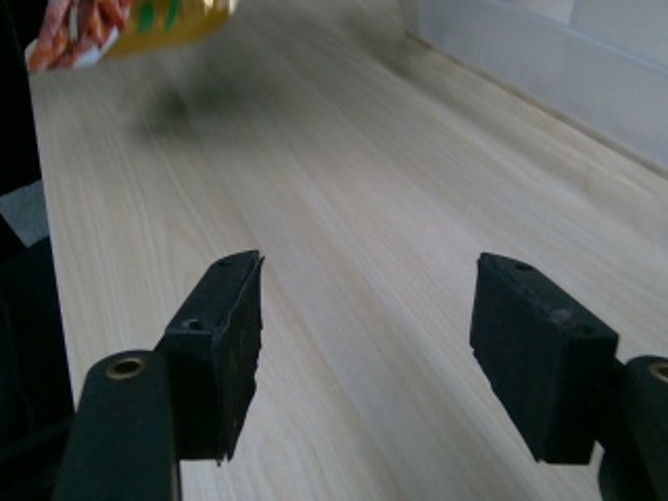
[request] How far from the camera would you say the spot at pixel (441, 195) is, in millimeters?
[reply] 217 millimeters
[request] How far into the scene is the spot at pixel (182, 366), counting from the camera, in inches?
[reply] 2.8 inches
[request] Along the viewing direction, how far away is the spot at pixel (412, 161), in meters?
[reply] 0.234 meters
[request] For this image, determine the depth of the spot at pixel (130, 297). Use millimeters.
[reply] 227 millimeters
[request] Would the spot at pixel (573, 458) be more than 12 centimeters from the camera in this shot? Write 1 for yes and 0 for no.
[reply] 0
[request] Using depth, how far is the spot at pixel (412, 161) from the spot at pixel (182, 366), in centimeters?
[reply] 18.7 centimeters
